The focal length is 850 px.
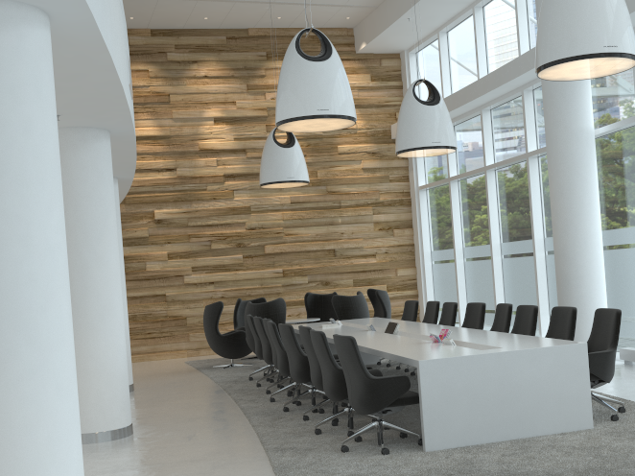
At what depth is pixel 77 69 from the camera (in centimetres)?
640

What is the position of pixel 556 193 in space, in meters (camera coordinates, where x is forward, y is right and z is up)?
(11.30, 3.23, 0.60)

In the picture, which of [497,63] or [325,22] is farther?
[325,22]

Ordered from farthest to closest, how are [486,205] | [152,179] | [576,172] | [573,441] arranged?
1. [152,179]
2. [486,205]
3. [576,172]
4. [573,441]

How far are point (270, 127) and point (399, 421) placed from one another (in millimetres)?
10892

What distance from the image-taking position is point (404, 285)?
60.2ft

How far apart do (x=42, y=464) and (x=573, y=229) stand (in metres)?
8.18

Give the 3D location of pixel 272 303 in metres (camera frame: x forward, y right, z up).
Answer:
(13.57, -0.70, -1.05)

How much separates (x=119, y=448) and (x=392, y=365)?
5717 mm

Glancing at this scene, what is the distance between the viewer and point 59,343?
16.0 feet

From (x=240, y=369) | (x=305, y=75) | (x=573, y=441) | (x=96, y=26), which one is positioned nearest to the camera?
(x=96, y=26)

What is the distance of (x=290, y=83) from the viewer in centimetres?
900

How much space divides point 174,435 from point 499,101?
8.70m

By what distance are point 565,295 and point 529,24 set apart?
492 cm

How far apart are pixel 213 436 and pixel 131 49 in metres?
11.3

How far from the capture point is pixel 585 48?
6918 millimetres

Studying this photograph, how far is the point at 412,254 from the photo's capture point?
18.4 metres

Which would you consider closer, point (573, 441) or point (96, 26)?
point (96, 26)

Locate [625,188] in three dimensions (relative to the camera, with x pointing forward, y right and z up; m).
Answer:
(11.24, 4.16, 0.67)

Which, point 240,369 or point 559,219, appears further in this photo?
point 240,369

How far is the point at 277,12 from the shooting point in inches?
675

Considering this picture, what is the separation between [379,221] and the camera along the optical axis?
18.3 metres

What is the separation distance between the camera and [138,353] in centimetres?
1734
